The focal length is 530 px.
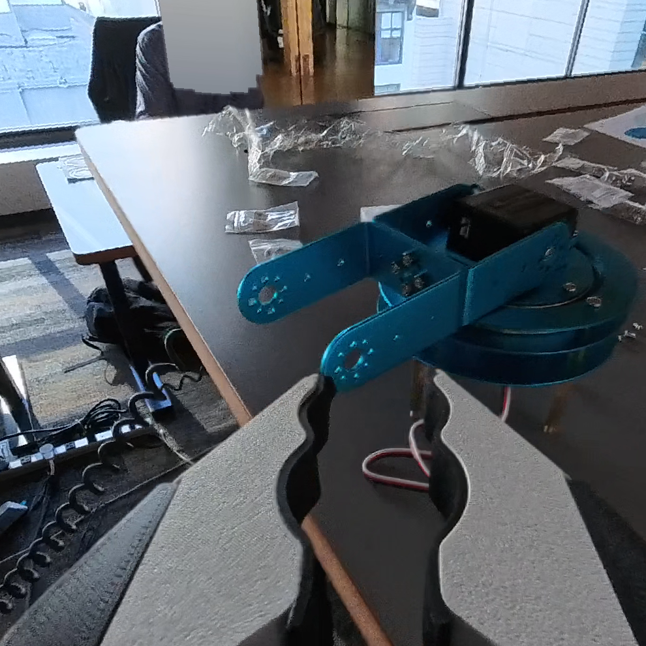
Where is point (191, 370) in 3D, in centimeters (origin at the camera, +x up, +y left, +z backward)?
(-20.8, 49.6, -211.2)

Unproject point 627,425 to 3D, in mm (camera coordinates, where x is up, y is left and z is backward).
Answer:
(-55, -163, -258)

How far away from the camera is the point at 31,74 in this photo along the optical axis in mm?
3314

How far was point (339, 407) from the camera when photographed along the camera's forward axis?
279 mm

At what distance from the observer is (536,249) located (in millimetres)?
212

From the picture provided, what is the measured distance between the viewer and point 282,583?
0.232ft

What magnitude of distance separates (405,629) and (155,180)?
0.50 meters

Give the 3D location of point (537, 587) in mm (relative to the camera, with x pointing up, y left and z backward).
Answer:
(-37, -30, -66)

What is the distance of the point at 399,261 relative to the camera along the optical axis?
0.712ft

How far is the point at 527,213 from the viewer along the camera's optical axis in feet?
0.75

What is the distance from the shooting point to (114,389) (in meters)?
2.03

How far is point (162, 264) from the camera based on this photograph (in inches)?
16.59

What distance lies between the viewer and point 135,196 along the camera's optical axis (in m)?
0.53

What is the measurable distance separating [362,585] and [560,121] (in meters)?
0.77
